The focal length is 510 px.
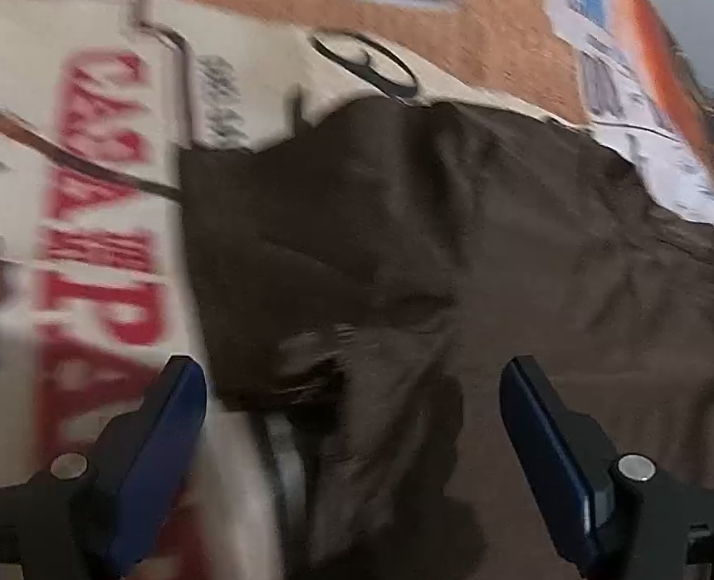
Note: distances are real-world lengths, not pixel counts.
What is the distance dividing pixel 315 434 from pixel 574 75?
0.297 meters

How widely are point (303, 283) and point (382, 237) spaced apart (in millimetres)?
30

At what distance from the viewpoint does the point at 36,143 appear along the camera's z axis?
0.162 metres

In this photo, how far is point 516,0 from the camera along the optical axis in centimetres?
31.6

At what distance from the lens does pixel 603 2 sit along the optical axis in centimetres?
41.0

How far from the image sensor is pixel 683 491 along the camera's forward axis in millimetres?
66

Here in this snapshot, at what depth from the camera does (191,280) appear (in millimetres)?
152

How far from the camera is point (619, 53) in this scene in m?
0.382

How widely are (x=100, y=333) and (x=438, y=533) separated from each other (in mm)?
98

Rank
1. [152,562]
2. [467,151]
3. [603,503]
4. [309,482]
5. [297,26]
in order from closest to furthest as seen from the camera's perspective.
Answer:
1. [603,503]
2. [152,562]
3. [309,482]
4. [467,151]
5. [297,26]

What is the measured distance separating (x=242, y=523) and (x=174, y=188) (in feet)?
0.409

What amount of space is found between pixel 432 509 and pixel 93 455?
79 millimetres

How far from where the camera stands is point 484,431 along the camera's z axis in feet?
0.430

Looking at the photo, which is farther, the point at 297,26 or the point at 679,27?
the point at 679,27

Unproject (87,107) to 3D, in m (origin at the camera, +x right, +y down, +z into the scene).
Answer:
(-0.113, -0.074, 0.182)

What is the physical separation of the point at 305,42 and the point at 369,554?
0.227 metres

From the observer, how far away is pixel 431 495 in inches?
4.65

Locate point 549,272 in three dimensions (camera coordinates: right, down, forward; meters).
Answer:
(0.069, -0.005, 0.175)

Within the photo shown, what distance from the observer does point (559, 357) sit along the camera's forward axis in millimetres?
154

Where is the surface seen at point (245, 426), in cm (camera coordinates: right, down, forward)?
(-2.7, 3.3, 11.9)

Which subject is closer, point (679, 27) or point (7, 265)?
point (7, 265)

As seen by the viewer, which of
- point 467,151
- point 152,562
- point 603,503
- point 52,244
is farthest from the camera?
point 467,151
